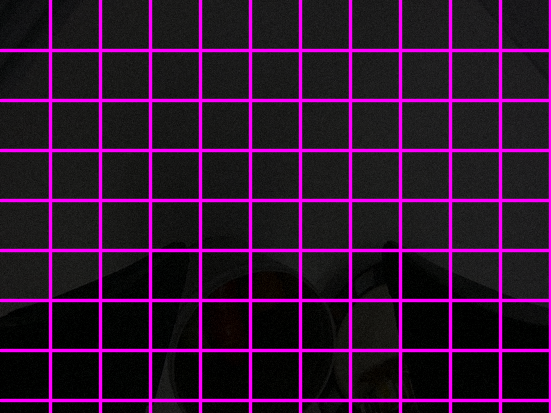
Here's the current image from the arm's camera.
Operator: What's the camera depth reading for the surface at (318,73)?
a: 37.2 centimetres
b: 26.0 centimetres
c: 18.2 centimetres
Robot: a
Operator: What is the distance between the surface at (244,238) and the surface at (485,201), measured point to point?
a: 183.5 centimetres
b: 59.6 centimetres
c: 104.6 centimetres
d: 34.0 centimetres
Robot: d
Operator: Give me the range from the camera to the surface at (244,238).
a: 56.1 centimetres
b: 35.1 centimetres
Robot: b
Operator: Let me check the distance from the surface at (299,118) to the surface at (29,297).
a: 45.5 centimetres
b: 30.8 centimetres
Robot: b
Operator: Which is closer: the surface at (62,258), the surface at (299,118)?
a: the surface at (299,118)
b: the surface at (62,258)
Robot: b
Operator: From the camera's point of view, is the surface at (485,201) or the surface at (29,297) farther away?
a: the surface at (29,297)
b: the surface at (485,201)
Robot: b
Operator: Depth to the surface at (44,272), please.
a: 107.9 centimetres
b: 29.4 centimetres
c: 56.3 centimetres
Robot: b
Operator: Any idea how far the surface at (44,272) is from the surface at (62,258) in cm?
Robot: 1.8 centimetres
